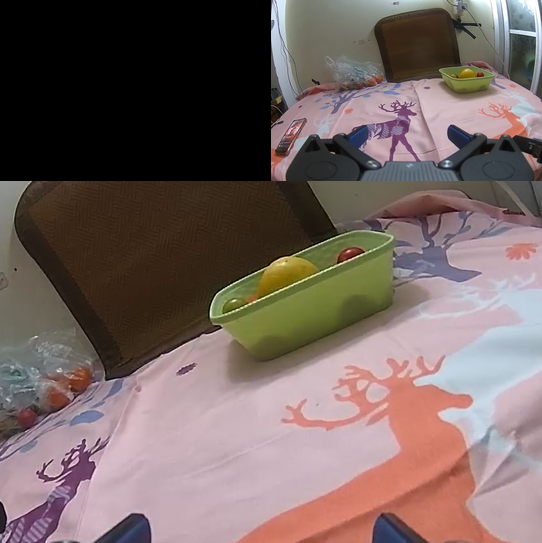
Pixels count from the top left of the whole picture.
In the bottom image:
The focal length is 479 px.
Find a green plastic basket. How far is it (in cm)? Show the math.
Pixel: (315, 306)
Edge pixels: (226, 331), (393, 258)
Apparent span = √((393 - 226)² + (331 - 258)²) = 182 px
Physical span ≈ 15.4 cm
Distance = focal length · physical span / apparent span = 479 · 15.4 / 182 = 40.5 cm
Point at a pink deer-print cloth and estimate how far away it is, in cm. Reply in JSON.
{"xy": [271, 447], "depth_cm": 29.4}
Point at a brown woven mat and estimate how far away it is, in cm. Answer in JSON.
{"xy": [169, 216], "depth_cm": 62.3}
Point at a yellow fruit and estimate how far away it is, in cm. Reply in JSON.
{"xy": [284, 273], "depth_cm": 40.5}
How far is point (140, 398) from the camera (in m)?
0.474
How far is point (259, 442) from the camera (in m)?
0.304
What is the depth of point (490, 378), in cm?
24.4
